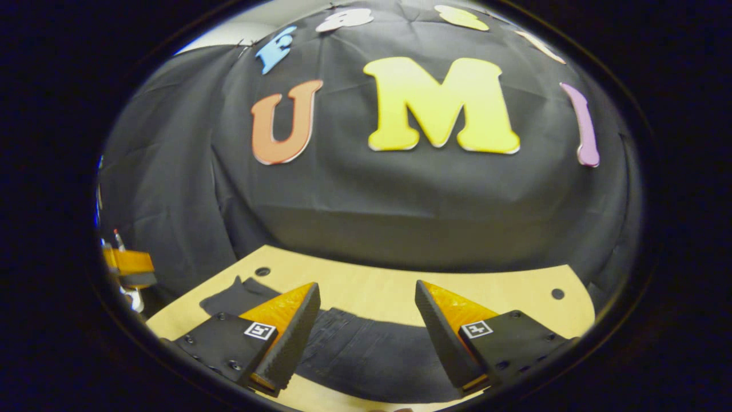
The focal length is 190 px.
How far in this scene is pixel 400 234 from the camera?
474 mm

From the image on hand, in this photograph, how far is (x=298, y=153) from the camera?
465 millimetres

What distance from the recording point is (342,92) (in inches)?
15.24

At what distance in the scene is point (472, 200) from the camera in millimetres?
376

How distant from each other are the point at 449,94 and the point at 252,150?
63.0 centimetres

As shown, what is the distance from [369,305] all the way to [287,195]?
0.420 metres

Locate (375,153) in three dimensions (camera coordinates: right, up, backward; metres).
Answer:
(0.019, 0.156, -0.416)

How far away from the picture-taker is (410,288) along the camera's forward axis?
42.5 cm

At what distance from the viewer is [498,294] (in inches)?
12.94

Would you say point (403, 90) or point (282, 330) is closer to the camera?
point (282, 330)

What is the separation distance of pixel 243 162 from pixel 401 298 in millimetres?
723

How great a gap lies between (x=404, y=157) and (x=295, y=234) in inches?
17.37

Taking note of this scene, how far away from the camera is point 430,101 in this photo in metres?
0.332

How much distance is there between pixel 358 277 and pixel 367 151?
0.381 m

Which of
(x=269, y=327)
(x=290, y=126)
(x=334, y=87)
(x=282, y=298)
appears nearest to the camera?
(x=269, y=327)

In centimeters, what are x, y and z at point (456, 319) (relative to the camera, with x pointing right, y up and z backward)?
(4.9, -6.7, -7.5)

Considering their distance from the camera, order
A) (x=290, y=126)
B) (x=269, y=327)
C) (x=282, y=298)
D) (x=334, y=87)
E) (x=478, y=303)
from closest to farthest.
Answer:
1. (x=269, y=327)
2. (x=282, y=298)
3. (x=478, y=303)
4. (x=334, y=87)
5. (x=290, y=126)

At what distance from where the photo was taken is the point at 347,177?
45.6cm

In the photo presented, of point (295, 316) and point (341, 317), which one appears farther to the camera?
point (341, 317)

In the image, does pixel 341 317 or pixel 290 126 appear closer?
pixel 341 317

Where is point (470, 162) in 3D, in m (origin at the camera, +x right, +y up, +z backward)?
(0.230, 0.123, -0.351)

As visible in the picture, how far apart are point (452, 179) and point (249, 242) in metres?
0.846

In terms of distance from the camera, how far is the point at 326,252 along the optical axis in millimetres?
582
